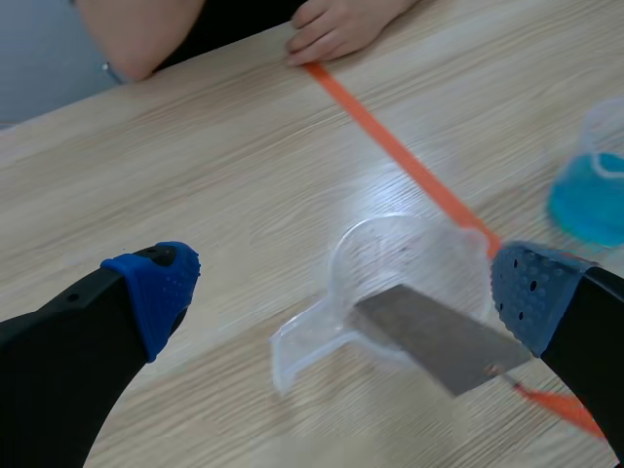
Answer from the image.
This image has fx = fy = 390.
Q: The spot at (x=292, y=58) is how far from the camera? (in centimetres)
A: 48.0 cm.
Q: Which object, the spot at (x=304, y=160) or the spot at (x=595, y=386), has more distance to the camera?
A: The spot at (x=304, y=160).
Q: If you measured from the camera, would the spot at (x=175, y=110) or the spot at (x=370, y=403) be closer?
A: The spot at (x=370, y=403).
Q: So how far away from us is the spot at (x=398, y=119) in this picture? (in centimetres)
A: 41.9 cm.
